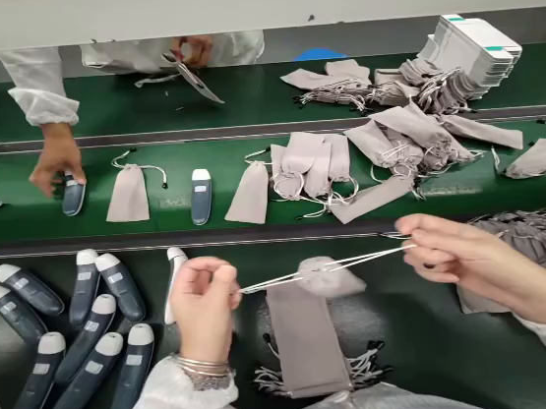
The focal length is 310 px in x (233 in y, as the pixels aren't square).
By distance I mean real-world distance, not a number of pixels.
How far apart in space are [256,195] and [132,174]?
28.3 centimetres

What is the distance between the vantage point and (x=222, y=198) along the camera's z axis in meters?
0.651

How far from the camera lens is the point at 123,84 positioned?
3.030ft

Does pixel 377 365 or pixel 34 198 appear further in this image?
pixel 34 198

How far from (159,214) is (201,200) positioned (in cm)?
9.4

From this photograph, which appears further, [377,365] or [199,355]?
[377,365]

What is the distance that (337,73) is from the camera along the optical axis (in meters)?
0.822

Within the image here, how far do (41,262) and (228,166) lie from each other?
0.458 meters

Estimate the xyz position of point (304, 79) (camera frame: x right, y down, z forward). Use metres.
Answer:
(0.086, -0.455, 0.839)

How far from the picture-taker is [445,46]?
0.800m

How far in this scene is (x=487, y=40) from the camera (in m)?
0.694

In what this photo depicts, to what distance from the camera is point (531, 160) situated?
64.0 cm

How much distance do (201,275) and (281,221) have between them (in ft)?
0.952

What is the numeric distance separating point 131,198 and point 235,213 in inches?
8.91

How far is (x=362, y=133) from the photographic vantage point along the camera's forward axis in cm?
68.3

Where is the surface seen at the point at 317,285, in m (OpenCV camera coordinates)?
(0.045, 0.110, 0.324)

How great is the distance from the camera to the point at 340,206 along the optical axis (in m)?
0.599

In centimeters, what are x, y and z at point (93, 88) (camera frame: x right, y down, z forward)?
(-54.9, -47.2, 91.9)

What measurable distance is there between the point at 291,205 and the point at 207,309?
0.357 m

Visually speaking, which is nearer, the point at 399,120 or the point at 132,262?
the point at 132,262

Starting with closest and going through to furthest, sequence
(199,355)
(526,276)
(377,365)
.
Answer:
(526,276) → (199,355) → (377,365)

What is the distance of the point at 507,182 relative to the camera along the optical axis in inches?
26.29

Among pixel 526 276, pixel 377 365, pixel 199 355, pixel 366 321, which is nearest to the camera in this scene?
pixel 526 276
